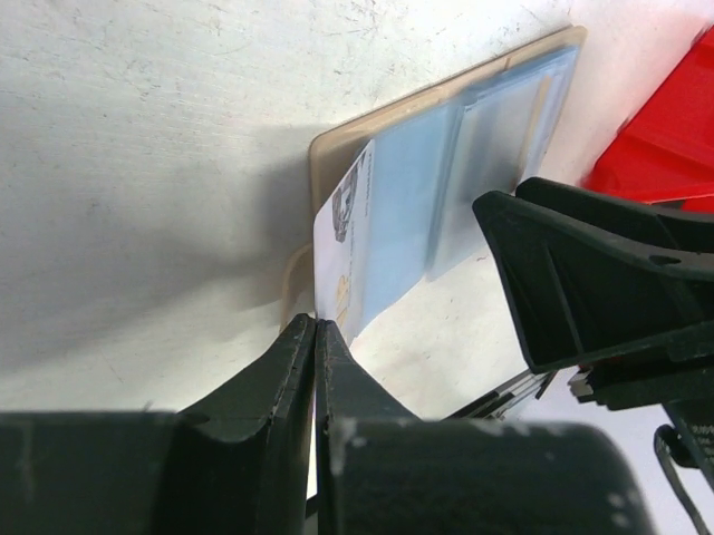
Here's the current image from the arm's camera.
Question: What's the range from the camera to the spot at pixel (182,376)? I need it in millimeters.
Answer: 168 millimeters

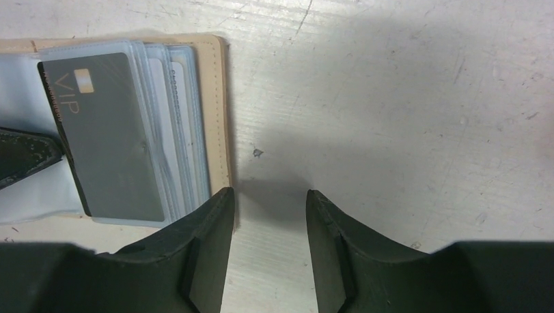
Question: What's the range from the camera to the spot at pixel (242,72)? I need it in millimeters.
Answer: 138 millimeters

